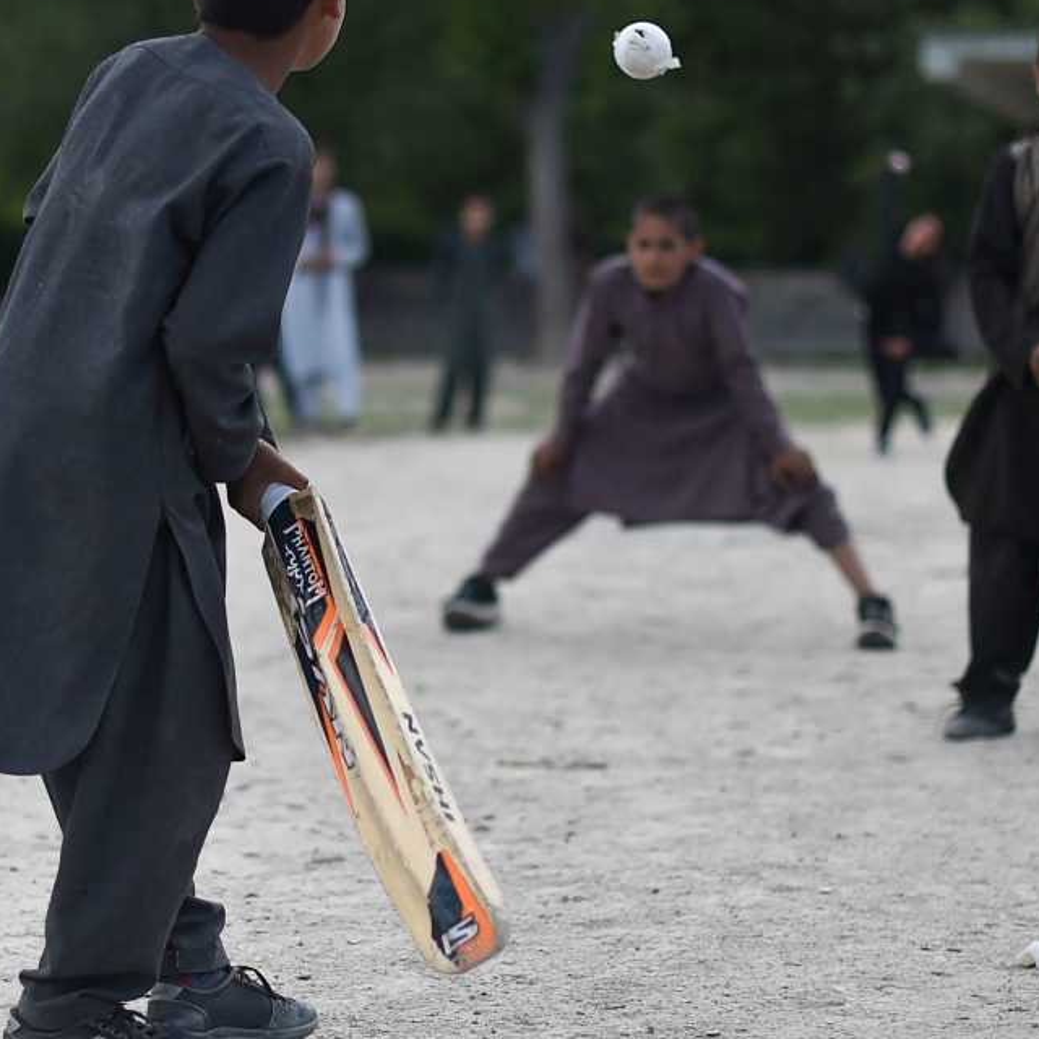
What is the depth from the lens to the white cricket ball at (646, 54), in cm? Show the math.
Edges: (630, 23), (655, 79)
True span across the view ≈ 10.0 cm
Span in the image = √((655 − 630)² + (79 − 23)²) = 61 px
Focal length ≈ 2550 px
Depth = focal length × true span ÷ span in the image = 2550 × 10.0 ÷ 61 = 418.0 cm
